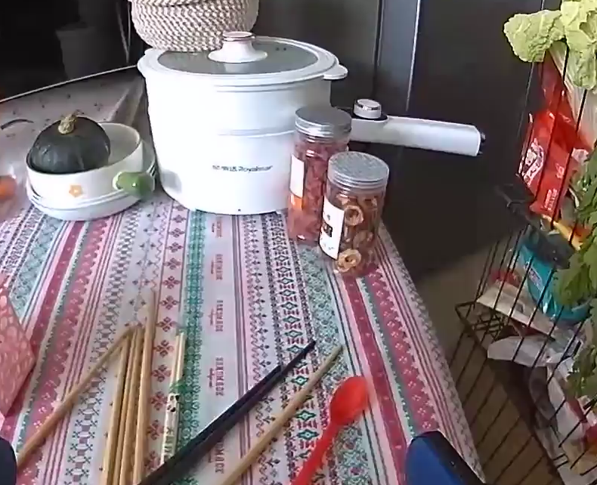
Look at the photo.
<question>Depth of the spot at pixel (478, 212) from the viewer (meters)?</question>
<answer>0.972 meters.</answer>
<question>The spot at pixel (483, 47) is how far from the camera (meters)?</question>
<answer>0.698 meters.</answer>
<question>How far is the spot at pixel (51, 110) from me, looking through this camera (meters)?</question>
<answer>0.664 meters.</answer>
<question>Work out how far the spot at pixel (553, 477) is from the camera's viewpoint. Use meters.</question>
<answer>0.417 meters.</answer>
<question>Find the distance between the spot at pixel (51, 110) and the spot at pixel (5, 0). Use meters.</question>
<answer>0.212 meters.</answer>
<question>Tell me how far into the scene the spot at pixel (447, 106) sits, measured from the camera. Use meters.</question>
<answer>0.709 meters.</answer>
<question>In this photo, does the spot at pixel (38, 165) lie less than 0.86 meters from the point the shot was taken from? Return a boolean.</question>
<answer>True</answer>
